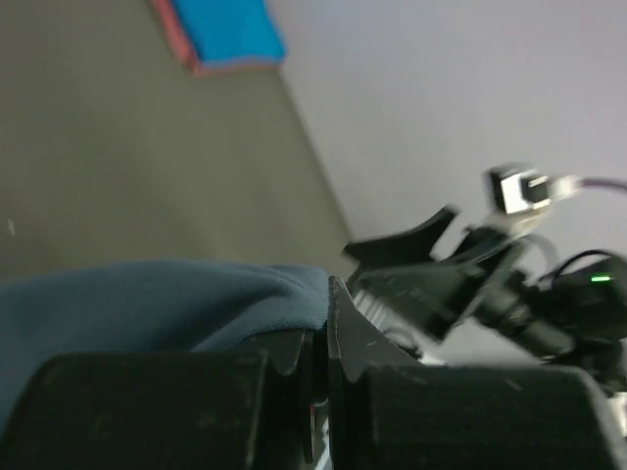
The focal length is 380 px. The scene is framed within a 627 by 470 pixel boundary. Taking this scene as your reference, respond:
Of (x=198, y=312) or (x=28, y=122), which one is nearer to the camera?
(x=198, y=312)

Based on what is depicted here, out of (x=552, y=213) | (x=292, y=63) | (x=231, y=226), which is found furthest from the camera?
(x=292, y=63)

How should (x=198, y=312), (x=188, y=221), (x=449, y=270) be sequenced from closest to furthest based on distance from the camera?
(x=198, y=312), (x=449, y=270), (x=188, y=221)

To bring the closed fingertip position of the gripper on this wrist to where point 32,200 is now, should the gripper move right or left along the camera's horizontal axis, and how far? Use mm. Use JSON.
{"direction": "left", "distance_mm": 263}

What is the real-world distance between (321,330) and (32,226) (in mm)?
359

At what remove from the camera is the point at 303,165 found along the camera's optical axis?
2.376ft

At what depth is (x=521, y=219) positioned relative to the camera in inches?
12.98

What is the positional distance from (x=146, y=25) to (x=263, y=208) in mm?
291

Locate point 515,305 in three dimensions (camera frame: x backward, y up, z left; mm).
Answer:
(-333, -62, -173)

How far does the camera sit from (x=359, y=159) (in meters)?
0.754

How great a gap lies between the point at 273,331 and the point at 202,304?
0.053m

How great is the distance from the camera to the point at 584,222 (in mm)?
633

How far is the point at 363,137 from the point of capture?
73.4cm

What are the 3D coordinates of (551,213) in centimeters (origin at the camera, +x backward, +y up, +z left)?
(-64.9, 3.7, -39.8)

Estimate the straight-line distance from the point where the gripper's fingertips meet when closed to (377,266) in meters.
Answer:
0.259

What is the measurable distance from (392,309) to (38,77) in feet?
1.331

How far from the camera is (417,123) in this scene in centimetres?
68.3

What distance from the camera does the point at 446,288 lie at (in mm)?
296

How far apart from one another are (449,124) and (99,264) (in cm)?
57.1

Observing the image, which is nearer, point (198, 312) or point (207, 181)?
point (198, 312)

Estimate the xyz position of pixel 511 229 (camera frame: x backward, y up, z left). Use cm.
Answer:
(-32.4, 0.5, -16.5)

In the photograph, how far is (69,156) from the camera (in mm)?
381

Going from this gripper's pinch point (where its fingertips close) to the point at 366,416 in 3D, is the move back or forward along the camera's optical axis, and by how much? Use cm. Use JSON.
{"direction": "back", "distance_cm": 11.3}

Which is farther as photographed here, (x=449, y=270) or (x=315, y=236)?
(x=315, y=236)

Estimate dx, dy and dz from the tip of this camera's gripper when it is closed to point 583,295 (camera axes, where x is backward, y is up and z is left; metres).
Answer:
(-0.152, -0.028, -0.210)

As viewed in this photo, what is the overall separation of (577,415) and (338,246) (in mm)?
729

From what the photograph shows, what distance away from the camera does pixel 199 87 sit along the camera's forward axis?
551 mm
